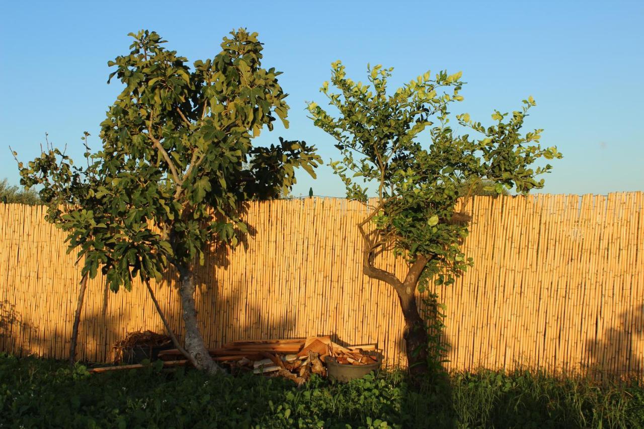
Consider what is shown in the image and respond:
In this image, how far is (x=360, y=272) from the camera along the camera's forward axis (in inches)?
265

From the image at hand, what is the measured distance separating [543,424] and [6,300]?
23.7 feet

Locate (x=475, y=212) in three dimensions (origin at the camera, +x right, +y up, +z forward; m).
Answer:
(1.60, 0.02, 6.26)

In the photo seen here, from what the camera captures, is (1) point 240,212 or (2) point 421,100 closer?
(2) point 421,100

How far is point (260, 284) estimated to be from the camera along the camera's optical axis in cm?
718

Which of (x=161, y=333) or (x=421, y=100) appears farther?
(x=161, y=333)

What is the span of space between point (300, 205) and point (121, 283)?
2.18 meters

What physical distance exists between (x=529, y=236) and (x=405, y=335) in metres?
1.60

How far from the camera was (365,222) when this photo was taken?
6227mm

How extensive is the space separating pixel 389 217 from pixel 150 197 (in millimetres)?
2412

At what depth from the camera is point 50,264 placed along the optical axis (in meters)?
8.16

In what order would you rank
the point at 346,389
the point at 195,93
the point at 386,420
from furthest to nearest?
the point at 195,93, the point at 346,389, the point at 386,420

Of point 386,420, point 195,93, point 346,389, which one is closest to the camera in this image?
point 386,420

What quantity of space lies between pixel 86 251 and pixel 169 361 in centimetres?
160

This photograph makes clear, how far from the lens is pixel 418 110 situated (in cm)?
594

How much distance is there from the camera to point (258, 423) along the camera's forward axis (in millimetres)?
4766

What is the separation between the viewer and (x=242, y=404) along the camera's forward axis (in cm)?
521

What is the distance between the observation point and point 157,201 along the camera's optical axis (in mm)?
6191

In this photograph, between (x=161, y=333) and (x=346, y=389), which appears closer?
(x=346, y=389)

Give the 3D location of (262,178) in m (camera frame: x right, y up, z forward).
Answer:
(-0.70, 0.43, 7.14)

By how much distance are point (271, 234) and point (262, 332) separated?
117cm

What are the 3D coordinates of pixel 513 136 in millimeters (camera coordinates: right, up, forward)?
(1814, 737, 5684)

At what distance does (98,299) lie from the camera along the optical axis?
7.92 meters
